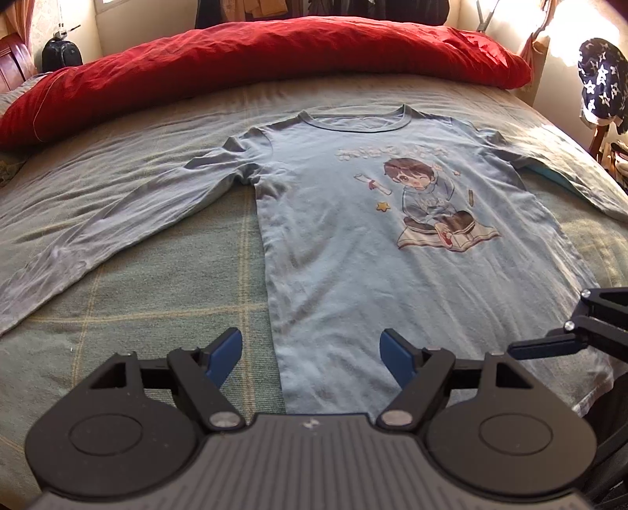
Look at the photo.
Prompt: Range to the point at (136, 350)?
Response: Around 19.8 centimetres.

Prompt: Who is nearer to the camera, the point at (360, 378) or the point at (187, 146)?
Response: The point at (360, 378).

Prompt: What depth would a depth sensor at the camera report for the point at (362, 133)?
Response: Around 41.1 centimetres.

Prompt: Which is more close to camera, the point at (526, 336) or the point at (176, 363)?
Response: The point at (176, 363).

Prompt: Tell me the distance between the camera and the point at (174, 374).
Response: Around 8.2 centimetres.

